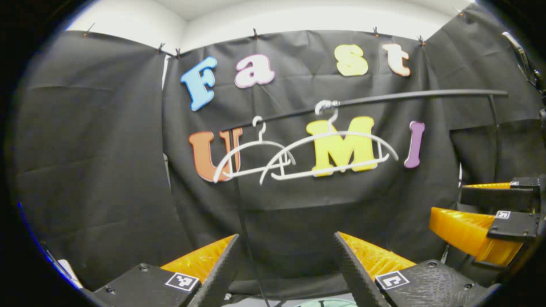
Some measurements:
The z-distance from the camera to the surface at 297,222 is 894 mm.
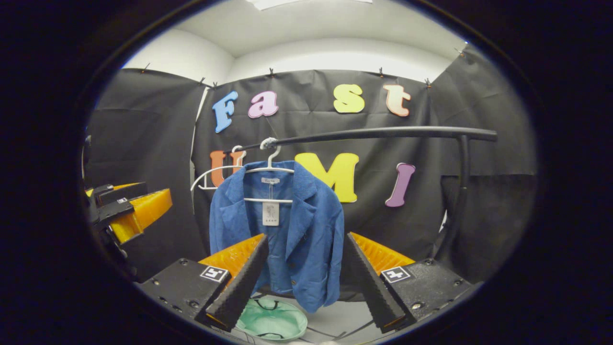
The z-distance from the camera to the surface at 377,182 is 791 mm.
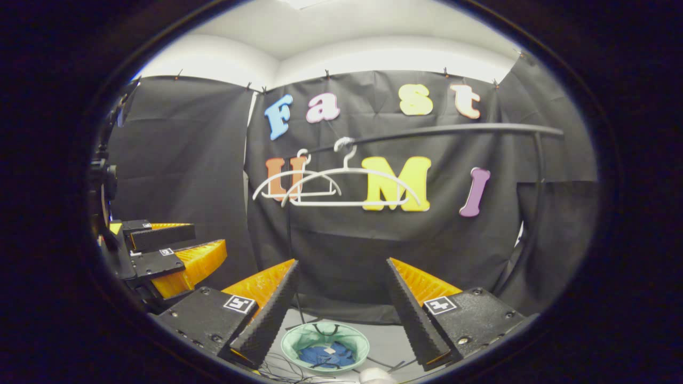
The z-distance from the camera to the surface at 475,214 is 696 mm.
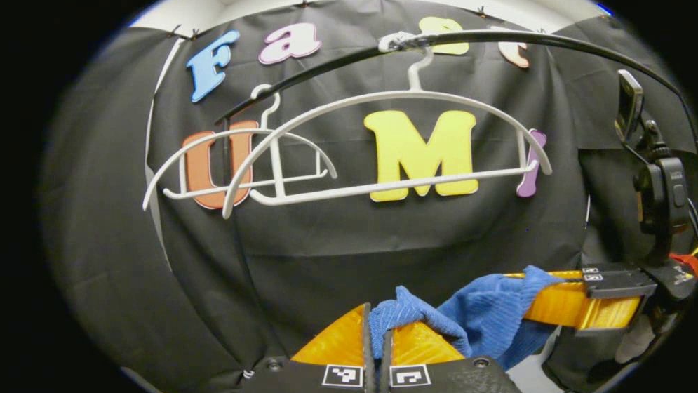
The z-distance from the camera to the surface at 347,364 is 66 mm.
